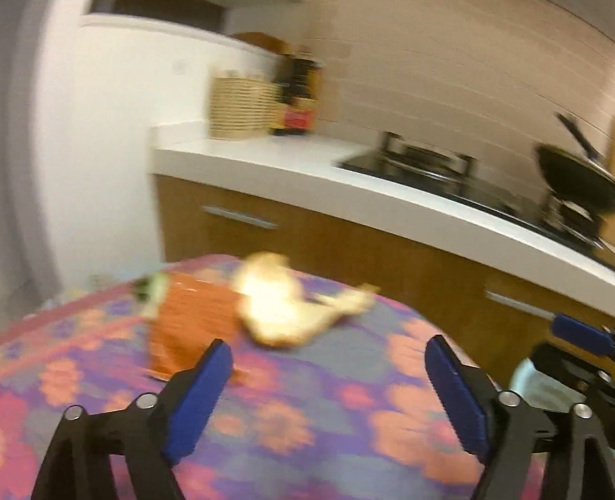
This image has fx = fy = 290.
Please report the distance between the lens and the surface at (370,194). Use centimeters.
Approximately 36.6 cm.
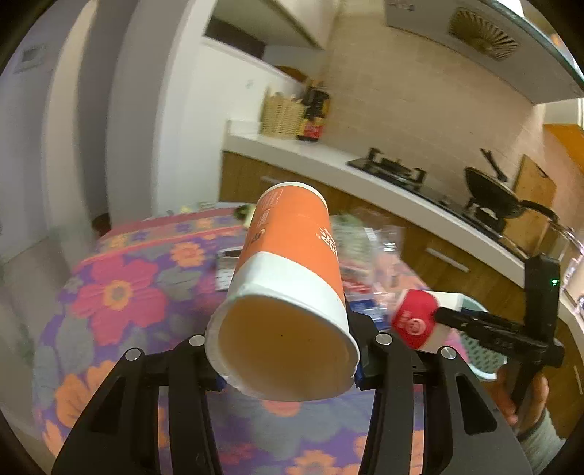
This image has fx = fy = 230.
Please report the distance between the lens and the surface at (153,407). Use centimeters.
Approximately 5.3 cm.
